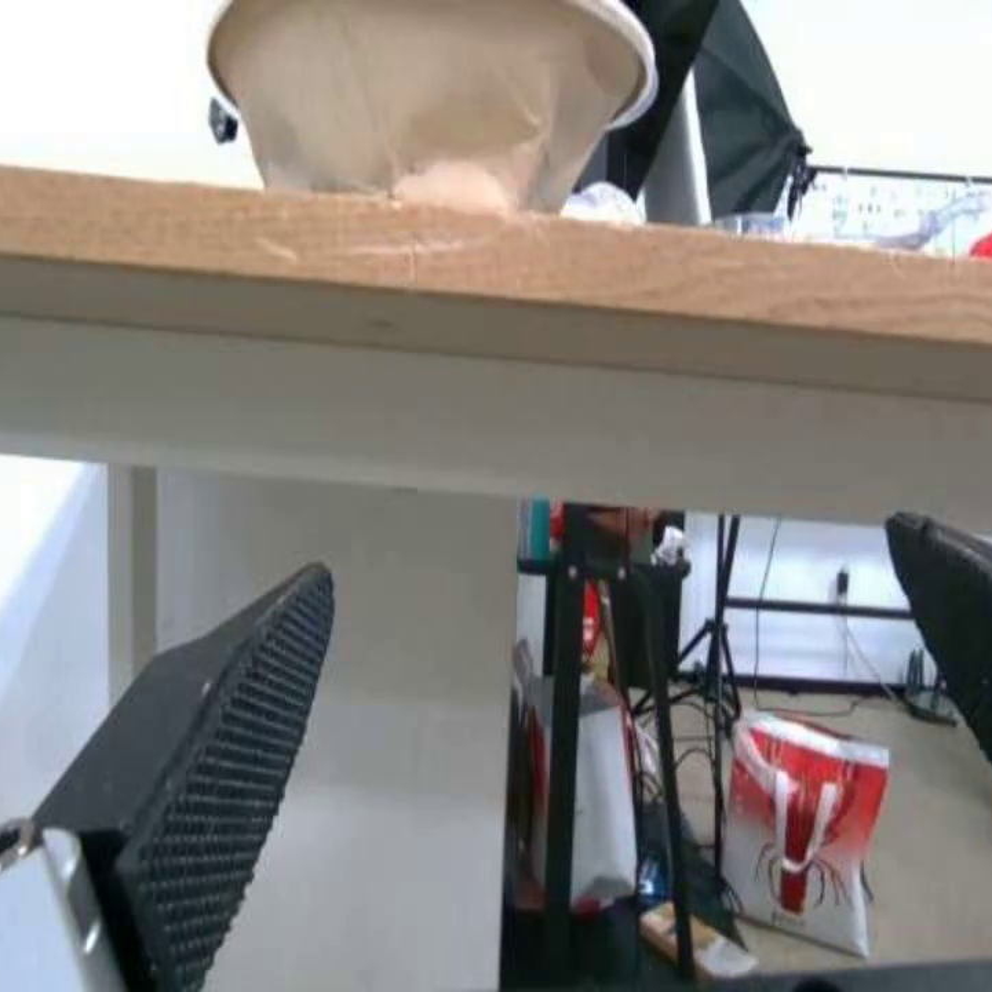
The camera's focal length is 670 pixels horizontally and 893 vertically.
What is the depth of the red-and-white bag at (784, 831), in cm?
124.6
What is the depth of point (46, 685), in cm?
83.8
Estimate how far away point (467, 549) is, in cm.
85.1
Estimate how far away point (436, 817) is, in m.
0.866
